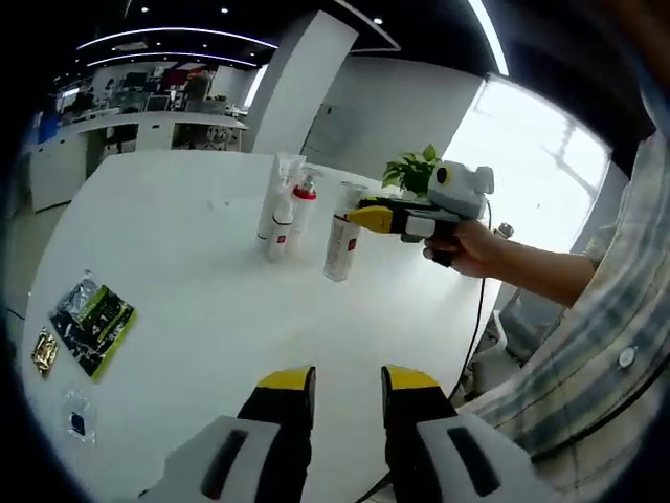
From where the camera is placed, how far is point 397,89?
225.1 centimetres

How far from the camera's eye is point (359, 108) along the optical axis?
2672 millimetres

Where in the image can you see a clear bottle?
(341, 233)

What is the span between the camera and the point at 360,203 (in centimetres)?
24.5

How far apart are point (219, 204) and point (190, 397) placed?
43.2cm

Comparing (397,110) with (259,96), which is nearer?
(259,96)

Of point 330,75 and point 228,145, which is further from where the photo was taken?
point 228,145

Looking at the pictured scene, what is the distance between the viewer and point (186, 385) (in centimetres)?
16.2

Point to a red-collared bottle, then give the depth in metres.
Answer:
(296, 219), 0.379 metres

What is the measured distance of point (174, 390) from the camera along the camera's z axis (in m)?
0.149

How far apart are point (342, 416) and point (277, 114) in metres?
2.868

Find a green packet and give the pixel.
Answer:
(92,323)

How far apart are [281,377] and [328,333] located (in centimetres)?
21.9

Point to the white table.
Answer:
[187, 252]

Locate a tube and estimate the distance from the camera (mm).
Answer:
[282, 199], 336 mm

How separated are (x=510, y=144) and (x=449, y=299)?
7.536ft

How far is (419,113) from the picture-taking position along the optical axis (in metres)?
2.182

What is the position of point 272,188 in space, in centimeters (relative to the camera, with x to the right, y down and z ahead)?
(-11.3, -12.1, 31.8)

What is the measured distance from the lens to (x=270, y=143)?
2359 millimetres

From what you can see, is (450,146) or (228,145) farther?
(228,145)

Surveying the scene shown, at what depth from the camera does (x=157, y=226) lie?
12.06 inches

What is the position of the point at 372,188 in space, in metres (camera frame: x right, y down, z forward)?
(0.163, -0.466, 1.268)
